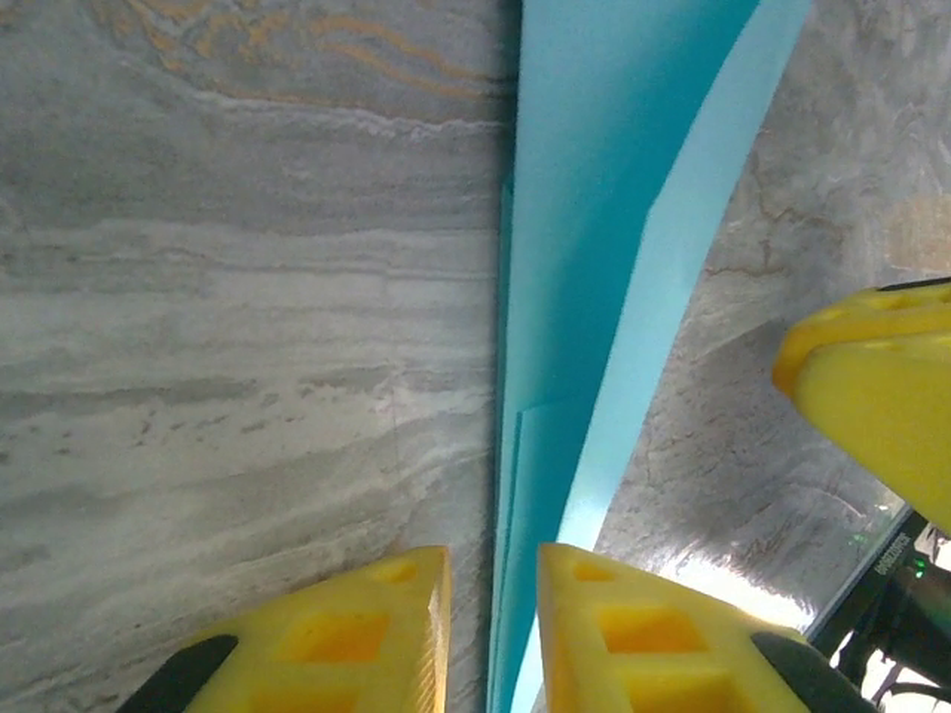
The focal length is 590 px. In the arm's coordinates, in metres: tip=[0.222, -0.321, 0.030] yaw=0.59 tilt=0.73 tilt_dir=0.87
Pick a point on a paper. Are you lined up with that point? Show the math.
Paper: pixel (609, 223)
Where the gripper would land if lowered straight down: (431, 533)
Offset right in the image ≈ 0.038 m
Offset up in the image ≈ 0.054 m
Image right, in the arm's axes = (cos(yaw), sin(yaw)) = (cos(0.59), sin(0.59)) = (0.831, 0.556)
Image up, in the arm's axes = (-sin(yaw), cos(yaw)) = (-0.556, 0.831)
Move = offset right · image right + offset up · image up = 0.038 · (0.831, 0.556) + 0.054 · (-0.556, 0.831) = (0.002, 0.066) m
Goal = tip + move = (0.222, -0.321) + (0.002, 0.066) = (0.224, -0.255) m
Distance to move = √(0.002² + 0.066²) = 0.066 m
Lined up (within 0.02 m)? 0.066 ≥ 0.02, so no
